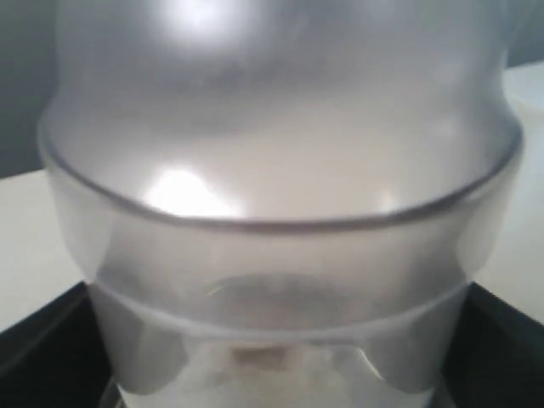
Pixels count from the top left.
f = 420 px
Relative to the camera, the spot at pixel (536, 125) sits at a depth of 68.4cm.
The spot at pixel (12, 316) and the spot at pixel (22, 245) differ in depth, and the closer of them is the spot at pixel (12, 316).
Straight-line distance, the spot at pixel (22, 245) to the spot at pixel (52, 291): 7.0cm.
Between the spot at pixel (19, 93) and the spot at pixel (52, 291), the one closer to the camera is the spot at pixel (52, 291).
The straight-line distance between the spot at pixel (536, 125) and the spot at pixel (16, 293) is 74.6cm.
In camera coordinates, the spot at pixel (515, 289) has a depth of 38.6cm.
